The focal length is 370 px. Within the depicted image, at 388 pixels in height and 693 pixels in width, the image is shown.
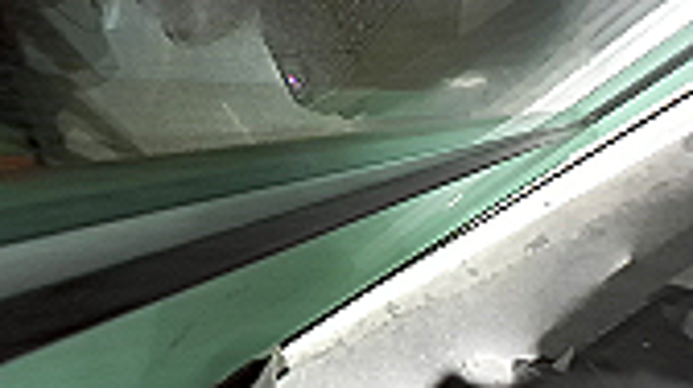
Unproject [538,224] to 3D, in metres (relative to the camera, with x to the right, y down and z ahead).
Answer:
(0.482, 0.078, 0.936)

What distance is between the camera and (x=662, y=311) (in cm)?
66.4

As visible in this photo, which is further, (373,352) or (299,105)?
(373,352)

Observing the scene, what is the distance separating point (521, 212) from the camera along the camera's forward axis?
3.132 feet

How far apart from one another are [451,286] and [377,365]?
0.46 meters

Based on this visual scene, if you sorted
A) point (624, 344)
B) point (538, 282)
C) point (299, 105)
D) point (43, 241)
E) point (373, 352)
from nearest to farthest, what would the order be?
point (43, 241) < point (299, 105) < point (624, 344) < point (538, 282) < point (373, 352)

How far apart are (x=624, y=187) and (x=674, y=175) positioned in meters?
0.09

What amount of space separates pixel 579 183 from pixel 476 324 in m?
0.49

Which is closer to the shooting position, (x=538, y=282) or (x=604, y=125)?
(x=604, y=125)

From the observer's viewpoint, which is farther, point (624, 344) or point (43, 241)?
point (624, 344)

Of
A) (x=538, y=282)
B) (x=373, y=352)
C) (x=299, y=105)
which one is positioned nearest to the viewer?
(x=299, y=105)

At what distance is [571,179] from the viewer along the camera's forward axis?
873mm

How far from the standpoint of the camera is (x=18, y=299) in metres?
0.11

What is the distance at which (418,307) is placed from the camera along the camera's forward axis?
1202mm

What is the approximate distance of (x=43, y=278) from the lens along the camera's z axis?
122 mm

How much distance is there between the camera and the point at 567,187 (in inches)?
34.74

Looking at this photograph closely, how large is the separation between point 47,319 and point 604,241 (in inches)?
39.71

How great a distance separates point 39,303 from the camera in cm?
11.5

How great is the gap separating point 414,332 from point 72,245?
121.6cm

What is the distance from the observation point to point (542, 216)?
0.93 m

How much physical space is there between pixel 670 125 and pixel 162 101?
93.4 cm

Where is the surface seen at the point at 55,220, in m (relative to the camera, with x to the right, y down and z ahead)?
(-0.111, 0.010, 0.143)

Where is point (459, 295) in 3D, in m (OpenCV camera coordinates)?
(0.337, 0.299, 1.102)
